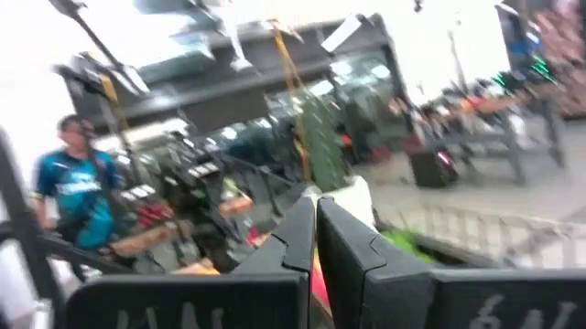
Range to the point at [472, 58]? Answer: Somewhere near 4.10 meters.
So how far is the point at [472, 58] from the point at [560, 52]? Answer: ~0.95 meters
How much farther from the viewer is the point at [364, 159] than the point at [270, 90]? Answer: It's 0.71 meters farther away.
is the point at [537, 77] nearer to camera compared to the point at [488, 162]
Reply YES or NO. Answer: YES
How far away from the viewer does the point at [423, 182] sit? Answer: It's 3.69 meters away.
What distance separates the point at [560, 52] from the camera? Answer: About 3.70 meters from the camera.
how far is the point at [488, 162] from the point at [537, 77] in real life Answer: 1.39 meters or so.
